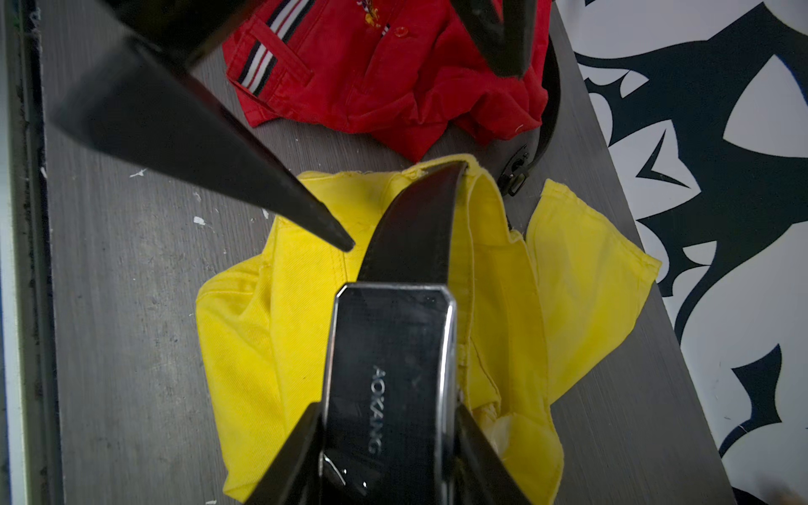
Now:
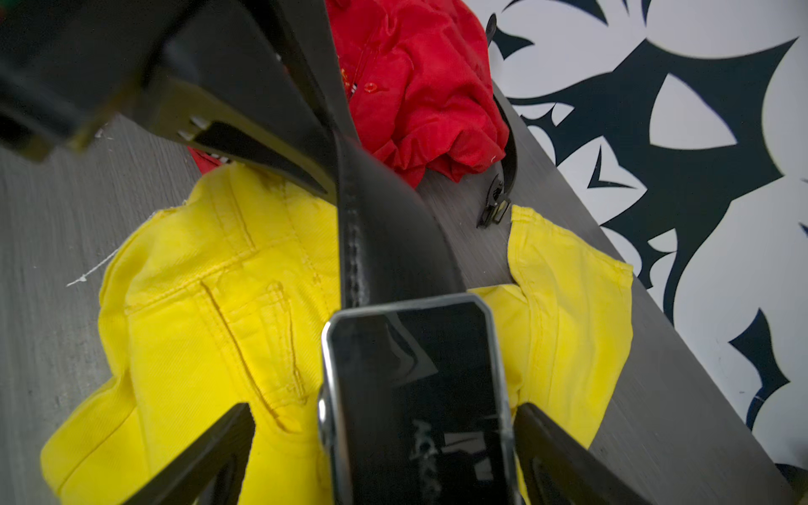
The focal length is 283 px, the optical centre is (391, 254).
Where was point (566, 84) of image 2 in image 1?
[648, 49]
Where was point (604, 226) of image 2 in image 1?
[640, 222]
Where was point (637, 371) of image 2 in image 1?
[615, 368]
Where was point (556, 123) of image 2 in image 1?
[623, 94]
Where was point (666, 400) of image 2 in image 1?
[635, 400]
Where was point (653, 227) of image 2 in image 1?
[693, 234]
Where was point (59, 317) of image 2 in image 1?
[123, 199]
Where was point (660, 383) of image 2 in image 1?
[636, 385]
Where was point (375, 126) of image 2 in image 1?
[398, 75]
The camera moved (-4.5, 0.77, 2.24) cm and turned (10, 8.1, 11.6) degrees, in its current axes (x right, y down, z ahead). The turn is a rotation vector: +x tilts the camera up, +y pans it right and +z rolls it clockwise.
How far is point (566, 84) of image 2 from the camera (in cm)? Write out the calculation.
Same point in image 1: (648, 49)
Lens distortion: small, but non-square pixels can throw off triangulation
Depth by eye ≈ 48.0 cm
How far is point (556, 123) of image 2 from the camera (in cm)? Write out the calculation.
Same point in image 1: (623, 94)
Lens distortion: small, but non-square pixels can throw off triangulation
Depth by eye ≈ 50.8 cm
